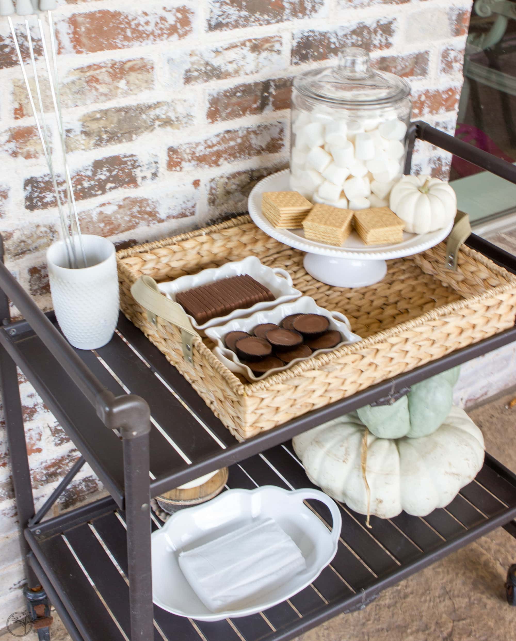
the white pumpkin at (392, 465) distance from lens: 1.585 m.
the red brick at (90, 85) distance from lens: 1.331 m.
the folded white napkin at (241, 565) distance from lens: 1.496 m.
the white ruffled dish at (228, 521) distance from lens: 1.589 m.
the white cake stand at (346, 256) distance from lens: 1.362 m.
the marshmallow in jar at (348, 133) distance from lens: 1.391 m.
